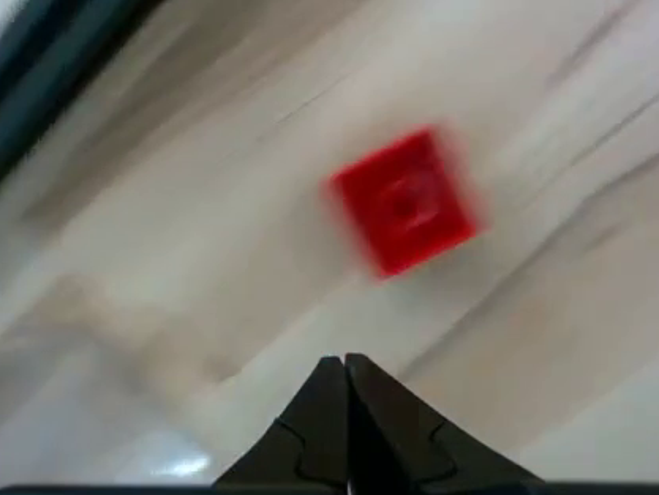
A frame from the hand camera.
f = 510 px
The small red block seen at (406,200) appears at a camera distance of 15.0 cm.
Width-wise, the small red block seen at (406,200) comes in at 3.4 cm.
